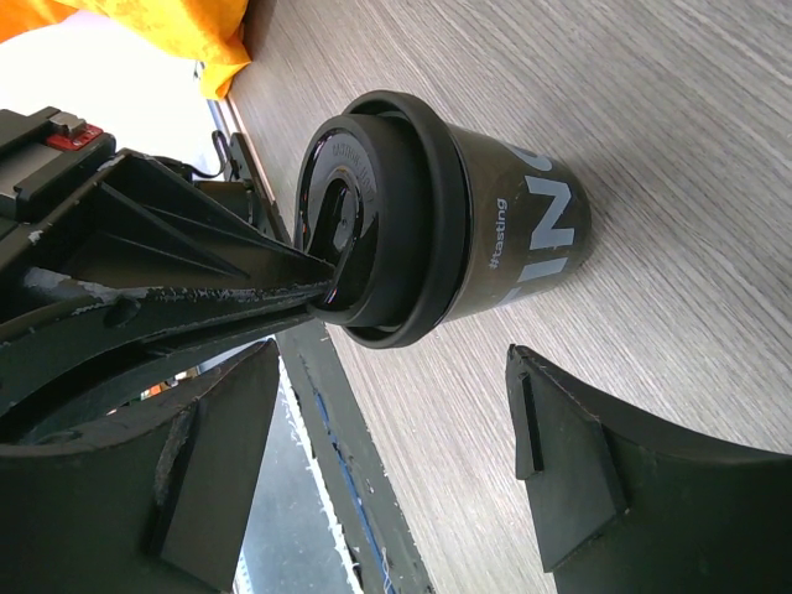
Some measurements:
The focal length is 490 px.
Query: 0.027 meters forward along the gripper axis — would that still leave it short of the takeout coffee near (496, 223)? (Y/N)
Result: Y
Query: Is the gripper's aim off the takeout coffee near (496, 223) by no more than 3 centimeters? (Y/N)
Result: N
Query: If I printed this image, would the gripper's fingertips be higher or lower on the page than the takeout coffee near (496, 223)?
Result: lower
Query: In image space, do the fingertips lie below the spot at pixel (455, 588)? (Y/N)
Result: N
